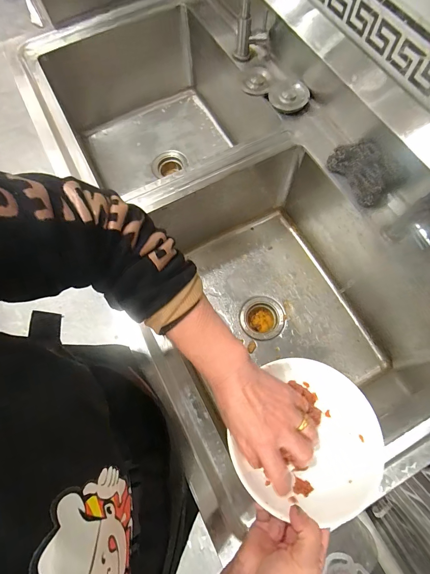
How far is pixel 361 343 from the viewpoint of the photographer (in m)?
0.710

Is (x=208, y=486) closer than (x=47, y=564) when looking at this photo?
No

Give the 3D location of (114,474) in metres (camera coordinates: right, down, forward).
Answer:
(-0.065, 0.122, 0.191)

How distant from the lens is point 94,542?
0.530ft

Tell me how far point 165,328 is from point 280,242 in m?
0.576

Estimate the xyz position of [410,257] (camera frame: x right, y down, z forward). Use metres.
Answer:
(0.363, -0.054, 0.543)

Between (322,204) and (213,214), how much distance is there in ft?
1.064

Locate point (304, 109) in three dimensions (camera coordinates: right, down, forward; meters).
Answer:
(0.195, -0.384, 0.635)

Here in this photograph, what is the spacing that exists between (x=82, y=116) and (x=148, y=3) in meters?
0.470

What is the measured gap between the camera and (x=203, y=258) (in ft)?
2.595

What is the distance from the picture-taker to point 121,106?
3.534ft

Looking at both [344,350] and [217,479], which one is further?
[344,350]

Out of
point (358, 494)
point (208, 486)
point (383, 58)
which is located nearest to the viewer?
point (358, 494)

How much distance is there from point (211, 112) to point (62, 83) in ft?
1.733

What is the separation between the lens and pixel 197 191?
0.578 meters

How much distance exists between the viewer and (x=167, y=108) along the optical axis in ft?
3.143

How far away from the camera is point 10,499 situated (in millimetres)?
139

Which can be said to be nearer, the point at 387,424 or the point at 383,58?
the point at 387,424

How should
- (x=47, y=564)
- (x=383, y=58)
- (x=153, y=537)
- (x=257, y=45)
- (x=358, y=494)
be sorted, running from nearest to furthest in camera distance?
(x=47, y=564) → (x=153, y=537) → (x=358, y=494) → (x=383, y=58) → (x=257, y=45)

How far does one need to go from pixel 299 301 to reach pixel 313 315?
4.9cm

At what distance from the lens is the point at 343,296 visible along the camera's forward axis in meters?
0.742

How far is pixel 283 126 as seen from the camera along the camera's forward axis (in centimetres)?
62.4

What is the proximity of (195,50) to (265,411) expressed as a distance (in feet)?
3.354
